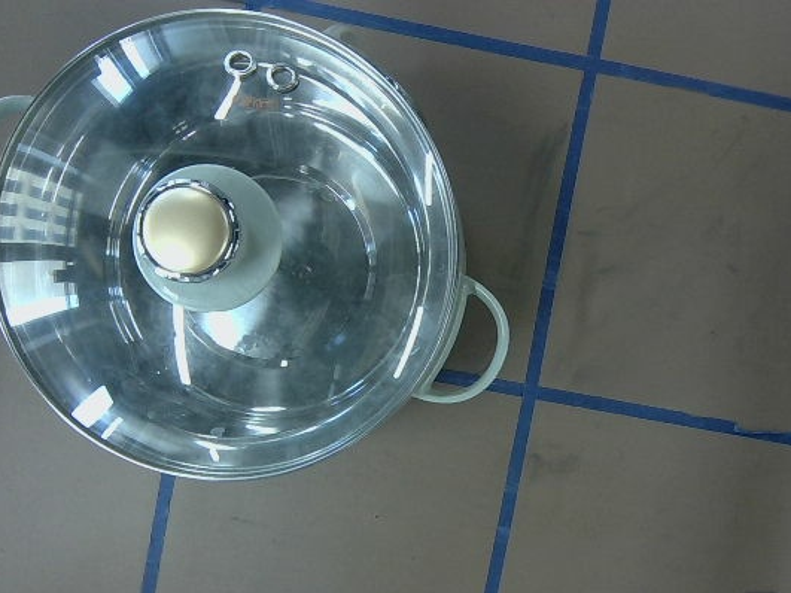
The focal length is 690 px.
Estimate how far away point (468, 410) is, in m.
0.496
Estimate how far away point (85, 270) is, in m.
0.389
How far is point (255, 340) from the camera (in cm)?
43.6
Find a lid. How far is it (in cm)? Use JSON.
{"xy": [294, 330], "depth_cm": 44.0}
